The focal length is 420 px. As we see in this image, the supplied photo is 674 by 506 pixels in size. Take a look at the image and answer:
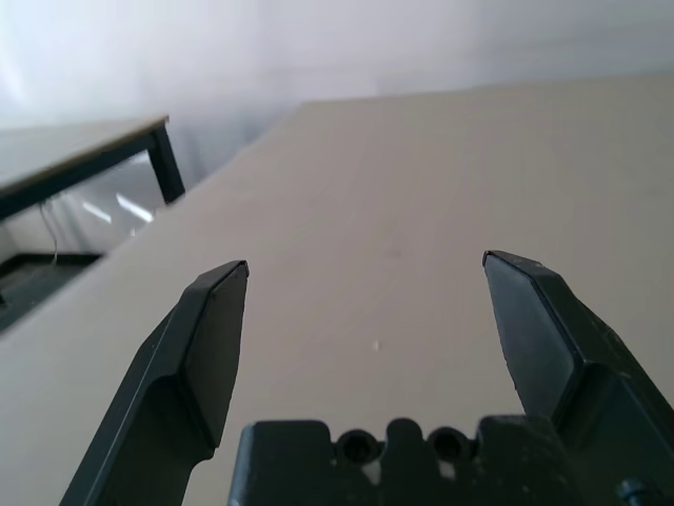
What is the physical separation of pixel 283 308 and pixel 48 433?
15.0cm

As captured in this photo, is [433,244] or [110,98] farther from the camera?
[110,98]

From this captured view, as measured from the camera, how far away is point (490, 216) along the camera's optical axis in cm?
38.5

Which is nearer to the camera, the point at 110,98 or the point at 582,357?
the point at 582,357

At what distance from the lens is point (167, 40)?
1.430m

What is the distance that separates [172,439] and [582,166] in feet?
1.688

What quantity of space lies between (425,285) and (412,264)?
0.030 meters

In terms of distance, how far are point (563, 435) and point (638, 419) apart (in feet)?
0.059

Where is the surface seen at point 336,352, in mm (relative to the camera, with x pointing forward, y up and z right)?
(250, -58, -1)

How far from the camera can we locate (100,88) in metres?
1.631

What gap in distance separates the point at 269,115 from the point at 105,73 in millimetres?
685

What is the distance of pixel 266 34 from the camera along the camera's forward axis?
4.253 ft

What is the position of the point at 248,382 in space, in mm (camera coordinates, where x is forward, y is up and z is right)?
(237, -72, -52)

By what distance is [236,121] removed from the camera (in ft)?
5.078

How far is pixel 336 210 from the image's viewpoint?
434mm

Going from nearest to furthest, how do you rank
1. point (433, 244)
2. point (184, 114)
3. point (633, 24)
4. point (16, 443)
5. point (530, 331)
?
point (530, 331)
point (16, 443)
point (433, 244)
point (633, 24)
point (184, 114)

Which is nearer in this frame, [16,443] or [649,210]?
[16,443]

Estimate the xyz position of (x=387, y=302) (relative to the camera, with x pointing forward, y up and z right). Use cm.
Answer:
(28.8, -3.2, 3.3)

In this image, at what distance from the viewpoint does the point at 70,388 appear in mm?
248

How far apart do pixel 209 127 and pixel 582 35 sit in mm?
1242

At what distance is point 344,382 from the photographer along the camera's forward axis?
0.752 ft

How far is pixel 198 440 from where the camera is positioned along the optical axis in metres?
0.087

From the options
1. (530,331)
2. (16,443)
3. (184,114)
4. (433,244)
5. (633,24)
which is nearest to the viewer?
(530,331)
